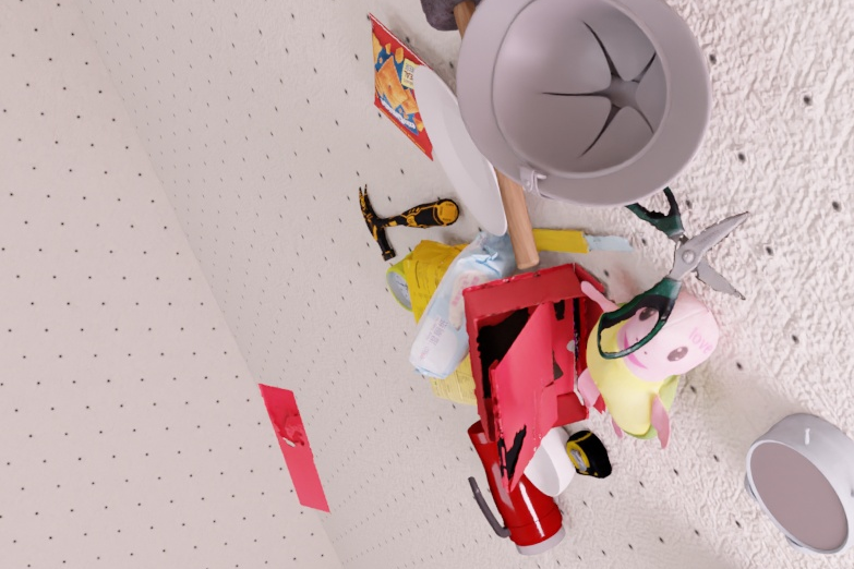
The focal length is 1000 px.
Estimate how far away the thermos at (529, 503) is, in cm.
144.9
